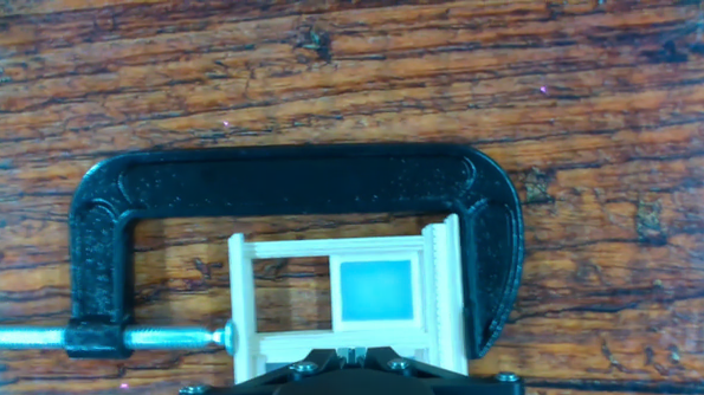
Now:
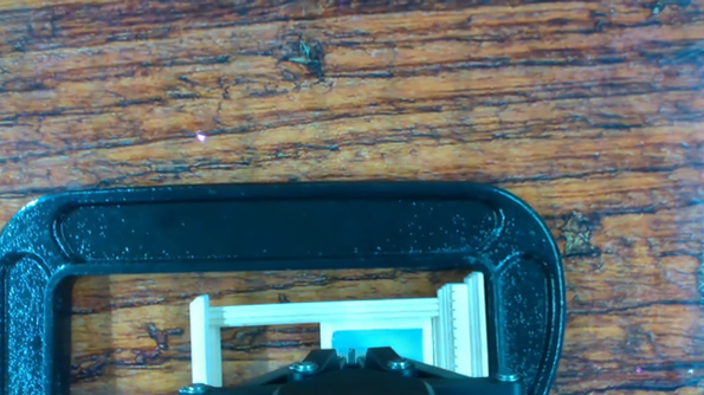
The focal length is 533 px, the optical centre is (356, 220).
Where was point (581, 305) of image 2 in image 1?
[539, 243]
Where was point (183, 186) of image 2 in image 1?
[220, 148]
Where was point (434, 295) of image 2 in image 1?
[419, 233]
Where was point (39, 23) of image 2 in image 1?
[103, 19]
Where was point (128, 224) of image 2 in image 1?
[178, 178]
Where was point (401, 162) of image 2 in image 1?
[393, 128]
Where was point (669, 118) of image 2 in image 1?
[611, 90]
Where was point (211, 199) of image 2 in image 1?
[242, 158]
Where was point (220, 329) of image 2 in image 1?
[252, 261]
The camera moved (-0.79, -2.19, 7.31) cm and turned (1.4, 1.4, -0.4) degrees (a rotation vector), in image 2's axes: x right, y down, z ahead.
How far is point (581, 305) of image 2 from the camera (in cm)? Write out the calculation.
Match in image 1: (539, 243)
Lens distortion: small
With the camera's turn undone = (539, 243) rotated by (-1.4, -1.4, 0.4) degrees = (525, 257)
Shift in x = 525 - 581 = -56 px
Pixels from centre = 525 - 356 = 169 px
Depth = (focal length · move right - pixels from centre · move ahead) / shift = (533 · (-0.79) - 169 · 7.31) / (-56) = (-421.07 - 1235.39) / (-56) = -1656.46 / (-56) = 29.6 cm
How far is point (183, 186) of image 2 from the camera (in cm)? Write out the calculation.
Match in image 1: (220, 148)
Lens distortion: small
With the camera's turn undone = (220, 148) rotated by (-1.4, -1.4, 0.4) degrees = (207, 160)
Shift in y = 160 - 186 = -26 px
Pixels from centre = 160 - 220 = -60 px
Depth = (focal length · move down - pixels from centre · move ahead) / shift = (533 · (-2.19) - (-60) · 7.31) / (-26) = (-1167.27 - (-438.6)) / (-26) = -728.67 / (-26) = 28.0 cm
